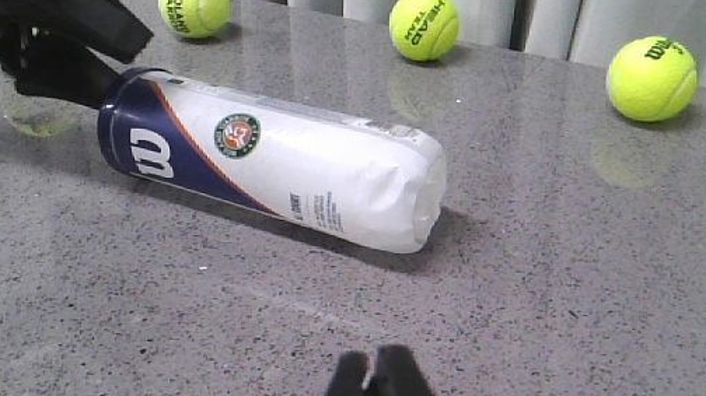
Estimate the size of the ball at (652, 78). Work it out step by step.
Actual size ≈ 6.6 cm
Opposite edges: (652, 37), (652, 121)
Size in pixels = 121 - 37 = 84 px
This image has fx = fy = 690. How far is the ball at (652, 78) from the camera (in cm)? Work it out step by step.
Distance = focal length × actual size / size in pixels = 690 × 6.6 / 84 = 54.2 cm
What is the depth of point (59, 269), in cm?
40.1
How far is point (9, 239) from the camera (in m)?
0.423
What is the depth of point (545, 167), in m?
0.509
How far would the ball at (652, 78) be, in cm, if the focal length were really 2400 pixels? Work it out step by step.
Distance = focal length × actual size / size in pixels = 2400 × 6.6 / 84 = 188.6 cm
